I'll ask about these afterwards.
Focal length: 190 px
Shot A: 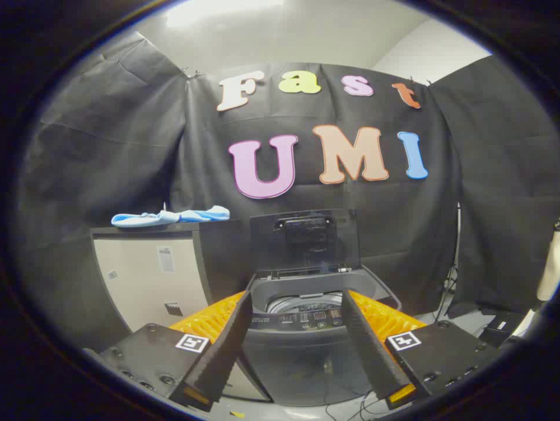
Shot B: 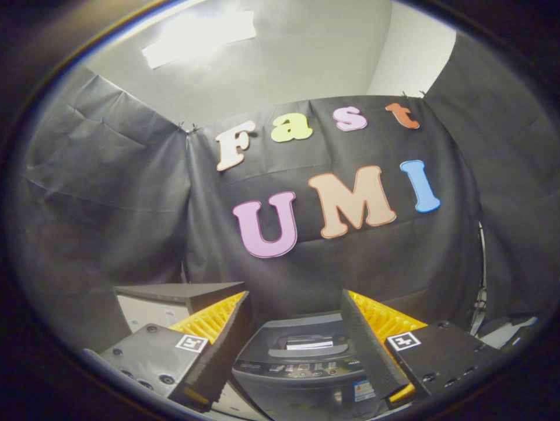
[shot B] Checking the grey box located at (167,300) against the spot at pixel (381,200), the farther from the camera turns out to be the spot at pixel (381,200).
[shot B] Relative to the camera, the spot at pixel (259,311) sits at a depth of 70.8 cm.
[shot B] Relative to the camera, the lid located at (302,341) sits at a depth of 39.3 cm.
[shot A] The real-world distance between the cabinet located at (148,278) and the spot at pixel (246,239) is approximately 34.8 cm.
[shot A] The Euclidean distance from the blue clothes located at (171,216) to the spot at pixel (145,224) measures 5.9 cm.
